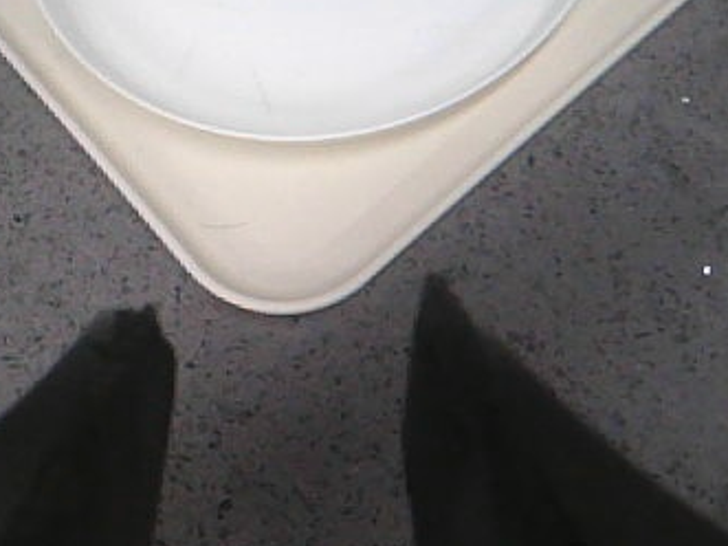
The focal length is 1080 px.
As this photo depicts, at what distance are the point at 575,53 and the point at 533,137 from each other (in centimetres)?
2.9

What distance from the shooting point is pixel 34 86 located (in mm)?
316

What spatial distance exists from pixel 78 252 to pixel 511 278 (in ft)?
0.406

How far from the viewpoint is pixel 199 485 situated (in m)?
0.287

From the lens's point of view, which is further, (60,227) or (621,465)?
(60,227)

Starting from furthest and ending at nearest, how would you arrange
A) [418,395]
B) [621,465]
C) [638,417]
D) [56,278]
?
[56,278] → [638,417] → [418,395] → [621,465]

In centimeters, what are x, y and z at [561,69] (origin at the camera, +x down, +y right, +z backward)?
(-6.0, 5.8, -31.7)

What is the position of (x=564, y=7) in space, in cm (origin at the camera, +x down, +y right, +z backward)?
(-7.6, 5.8, -30.9)

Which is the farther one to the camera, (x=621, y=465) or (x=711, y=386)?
(x=711, y=386)

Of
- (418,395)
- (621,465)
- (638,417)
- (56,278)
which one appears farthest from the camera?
(56,278)

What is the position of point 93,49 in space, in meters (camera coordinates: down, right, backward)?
(-0.068, -0.083, -0.320)

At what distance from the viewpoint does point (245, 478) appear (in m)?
0.287

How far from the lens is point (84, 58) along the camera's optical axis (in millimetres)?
310

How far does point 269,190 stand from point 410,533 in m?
0.101

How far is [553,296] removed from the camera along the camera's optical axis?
29.7 cm

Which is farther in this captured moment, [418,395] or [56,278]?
[56,278]

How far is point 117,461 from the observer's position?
10.3 cm

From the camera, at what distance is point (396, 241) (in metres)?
0.300

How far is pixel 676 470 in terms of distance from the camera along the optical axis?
0.925 ft

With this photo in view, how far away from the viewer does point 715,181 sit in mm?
305

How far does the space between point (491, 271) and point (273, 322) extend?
6.1 centimetres

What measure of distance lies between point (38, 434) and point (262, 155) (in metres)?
0.230

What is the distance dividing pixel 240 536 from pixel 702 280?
138mm
